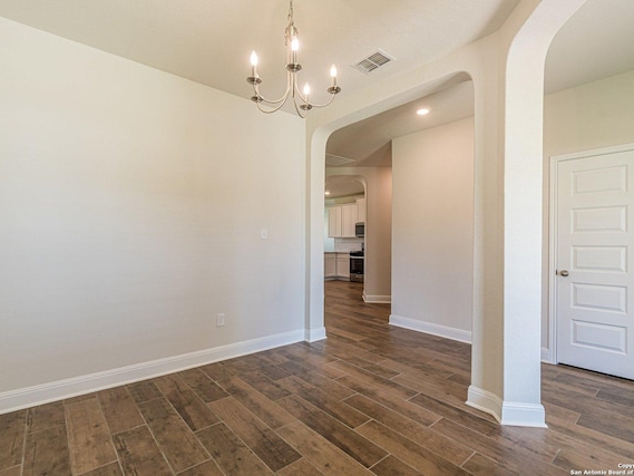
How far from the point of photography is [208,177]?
303 centimetres

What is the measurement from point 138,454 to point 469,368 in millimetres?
2834

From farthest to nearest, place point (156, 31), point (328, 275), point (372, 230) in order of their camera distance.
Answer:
point (328, 275), point (372, 230), point (156, 31)

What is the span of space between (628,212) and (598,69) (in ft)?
4.25

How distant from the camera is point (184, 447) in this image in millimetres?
1788

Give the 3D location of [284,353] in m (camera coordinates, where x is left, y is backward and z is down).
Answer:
(0.36, -3.31, 1.26)

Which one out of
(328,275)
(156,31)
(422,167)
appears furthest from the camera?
(328,275)

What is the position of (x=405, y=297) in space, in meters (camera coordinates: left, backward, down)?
(-1.30, -4.57, 0.88)

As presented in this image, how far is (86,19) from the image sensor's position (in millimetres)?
2081

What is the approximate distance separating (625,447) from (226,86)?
4039 millimetres

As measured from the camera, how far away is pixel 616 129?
2.90 meters

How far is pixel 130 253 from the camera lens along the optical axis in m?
2.58

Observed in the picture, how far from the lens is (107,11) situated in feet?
6.59

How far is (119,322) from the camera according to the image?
99.6 inches

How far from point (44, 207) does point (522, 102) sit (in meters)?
3.46

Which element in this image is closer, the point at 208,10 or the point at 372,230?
the point at 208,10

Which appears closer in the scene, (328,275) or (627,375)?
(627,375)

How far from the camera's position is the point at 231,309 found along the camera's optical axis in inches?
126

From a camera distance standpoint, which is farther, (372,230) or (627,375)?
(372,230)

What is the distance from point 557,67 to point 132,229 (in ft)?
12.9

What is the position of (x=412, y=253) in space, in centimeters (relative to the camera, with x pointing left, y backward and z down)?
(-139, -450, 23)

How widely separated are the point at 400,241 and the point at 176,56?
141 inches

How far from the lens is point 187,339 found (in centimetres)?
290
